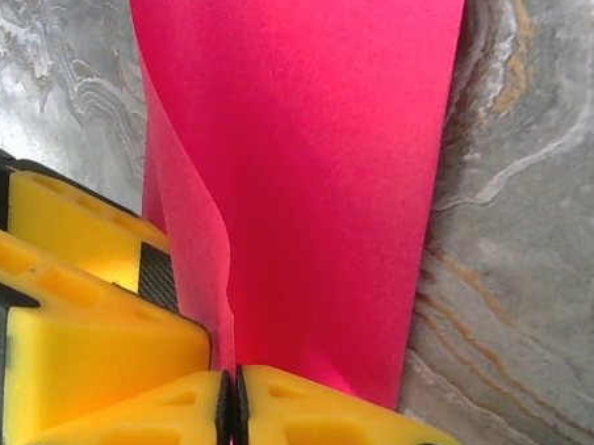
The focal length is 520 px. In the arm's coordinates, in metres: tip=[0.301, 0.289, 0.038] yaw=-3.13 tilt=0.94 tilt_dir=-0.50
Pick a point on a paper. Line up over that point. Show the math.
Paper: pixel (297, 59)
Where the gripper would land: (309, 363)
Offset right in the picture: about 0.002 m
Offset up in the picture: about 0.062 m
Picture right, in the arm's axes = (cos(yaw), sin(yaw)) = (cos(-3.13), sin(-3.13)) = (-1.000, -0.012)
Picture up, in the arm's axes = (-sin(yaw), cos(yaw)) = (0.012, -1.000)
Move = offset right * picture right + offset up * picture up = 0.002 * (-1.000, -0.012) + 0.062 * (0.012, -1.000) = (-0.001, -0.062) m
New position = tip + move = (0.301, 0.289) + (-0.001, -0.062) = (0.300, 0.227) m
Length of the move = sqrt((-0.001)^2 + (-0.062)^2) = 0.062 m
Lined up to begin with (within 0.02 m)? 0.062 >= 0.02, so no
